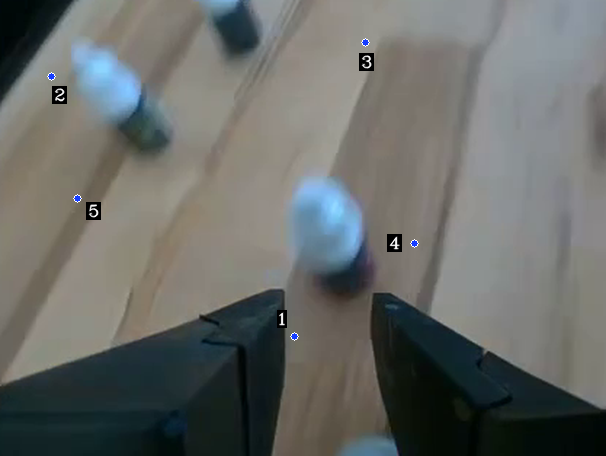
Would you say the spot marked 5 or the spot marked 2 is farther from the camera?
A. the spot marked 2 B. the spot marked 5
A.
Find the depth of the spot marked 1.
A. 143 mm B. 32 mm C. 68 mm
A.
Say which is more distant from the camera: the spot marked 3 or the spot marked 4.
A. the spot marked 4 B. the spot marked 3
B.
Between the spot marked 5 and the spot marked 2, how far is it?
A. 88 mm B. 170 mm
A.
